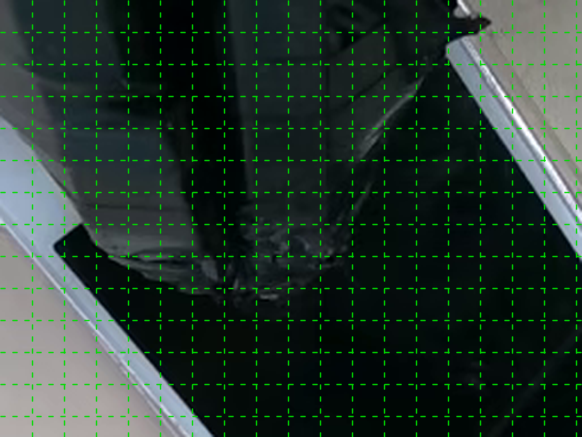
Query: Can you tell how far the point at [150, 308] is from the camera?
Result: About 0.117 metres.
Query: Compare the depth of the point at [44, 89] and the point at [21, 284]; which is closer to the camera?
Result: The point at [44, 89].
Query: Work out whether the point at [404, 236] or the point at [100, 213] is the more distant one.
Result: The point at [404, 236].
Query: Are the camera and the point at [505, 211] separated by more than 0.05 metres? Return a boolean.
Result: True
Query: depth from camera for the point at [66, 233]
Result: About 0.115 metres.
